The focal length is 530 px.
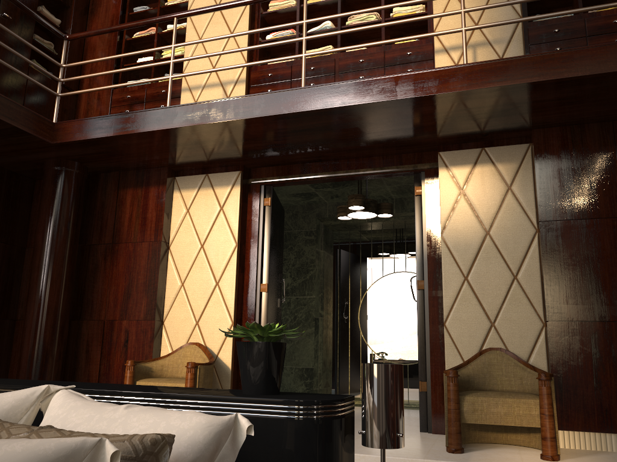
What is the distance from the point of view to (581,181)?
10.7 feet

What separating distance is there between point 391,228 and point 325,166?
1.80 metres

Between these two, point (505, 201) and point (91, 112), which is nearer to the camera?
point (505, 201)

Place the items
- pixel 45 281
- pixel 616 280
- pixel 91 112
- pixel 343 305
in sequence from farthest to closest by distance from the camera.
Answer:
1. pixel 343 305
2. pixel 91 112
3. pixel 45 281
4. pixel 616 280

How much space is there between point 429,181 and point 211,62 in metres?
2.11

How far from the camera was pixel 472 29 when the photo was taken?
306cm

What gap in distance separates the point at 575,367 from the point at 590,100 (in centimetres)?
153

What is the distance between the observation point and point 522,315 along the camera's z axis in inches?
130

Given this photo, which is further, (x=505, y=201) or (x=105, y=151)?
(x=105, y=151)

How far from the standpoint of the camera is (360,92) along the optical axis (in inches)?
124

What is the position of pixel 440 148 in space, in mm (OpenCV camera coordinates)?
(918, -574, 3727)

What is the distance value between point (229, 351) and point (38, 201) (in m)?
2.24

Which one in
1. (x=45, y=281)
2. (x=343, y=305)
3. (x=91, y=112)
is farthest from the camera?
(x=343, y=305)

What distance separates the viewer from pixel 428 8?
408cm

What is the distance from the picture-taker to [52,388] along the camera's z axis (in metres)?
1.44

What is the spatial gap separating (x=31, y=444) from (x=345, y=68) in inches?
146

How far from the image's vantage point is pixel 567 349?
122 inches

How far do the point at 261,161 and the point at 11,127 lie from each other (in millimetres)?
1717

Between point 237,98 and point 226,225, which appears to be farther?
point 226,225

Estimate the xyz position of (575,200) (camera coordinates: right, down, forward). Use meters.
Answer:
(1.63, -0.19, 3.25)

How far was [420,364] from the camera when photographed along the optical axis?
11.8 ft

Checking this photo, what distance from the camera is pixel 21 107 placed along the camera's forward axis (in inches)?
142

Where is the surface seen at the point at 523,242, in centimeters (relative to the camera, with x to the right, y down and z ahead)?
(136, 7, 338)
